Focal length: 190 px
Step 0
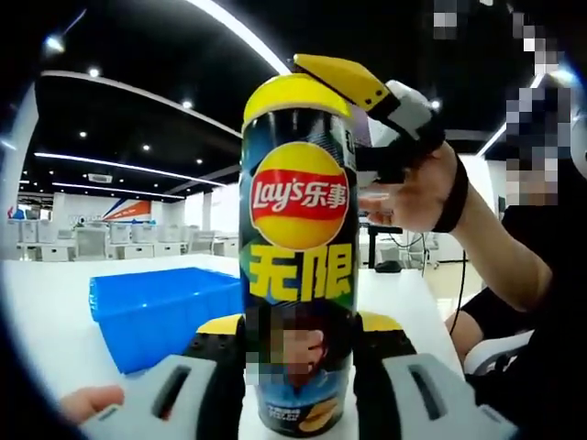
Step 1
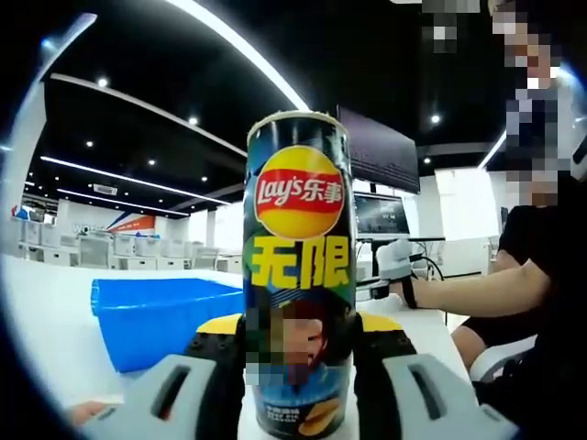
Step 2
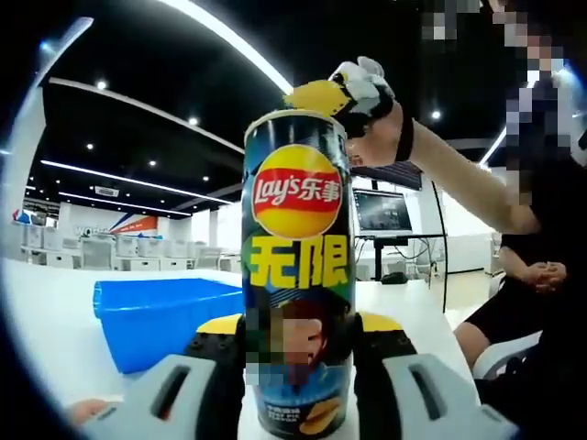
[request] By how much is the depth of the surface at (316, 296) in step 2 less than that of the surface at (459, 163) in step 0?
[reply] 5.9 centimeters
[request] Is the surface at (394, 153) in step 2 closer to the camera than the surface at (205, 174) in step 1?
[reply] Yes
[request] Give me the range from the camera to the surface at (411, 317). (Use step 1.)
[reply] 27.8 centimeters
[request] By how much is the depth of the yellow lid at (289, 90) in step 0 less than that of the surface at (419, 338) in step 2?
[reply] 11.3 centimeters
